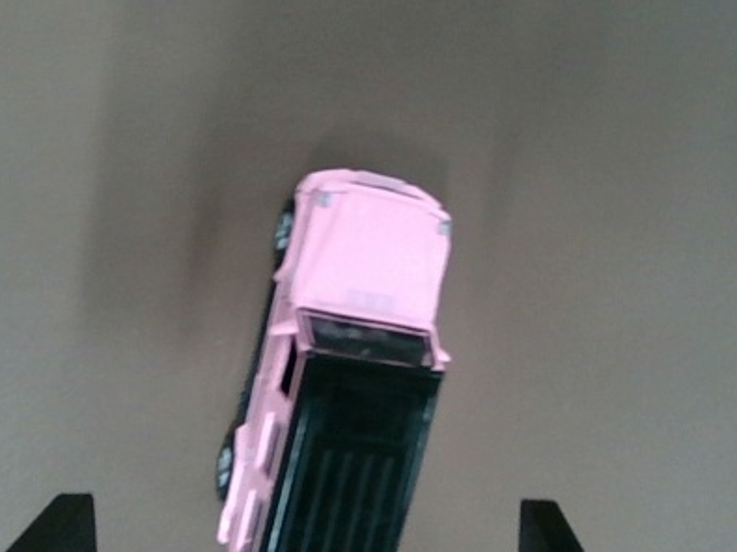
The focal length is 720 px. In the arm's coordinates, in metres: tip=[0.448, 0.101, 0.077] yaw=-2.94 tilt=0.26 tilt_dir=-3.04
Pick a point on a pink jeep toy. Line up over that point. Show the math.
Pink jeep toy: pixel (342, 398)
Going straight down, the gripper lands at: (286, 449)
Error right in the picture ~ 0.015 m
Error up in the picture ~ 0.013 m
Picture right, in the arm's axes = (cos(yaw), sin(yaw)) = (cos(-2.94), sin(-2.94)) = (-0.980, -0.200)
Picture up, in the arm's axes = (-sin(yaw), cos(yaw)) = (0.200, -0.980)
Move = error right * picture right + error up * picture up = 0.015 * (-0.980, -0.200) + 0.013 * (0.200, -0.980) = (-0.012, -0.016) m
Goal = tip + move = (0.448, 0.101) + (-0.012, -0.016) = (0.436, 0.085) m
Length of the move = sqrt((-0.012)**2 + (-0.016)**2) = 0.02000 m
Lined up to begin with (within 0.02 m)? 0.02000 >= 0.02, so no
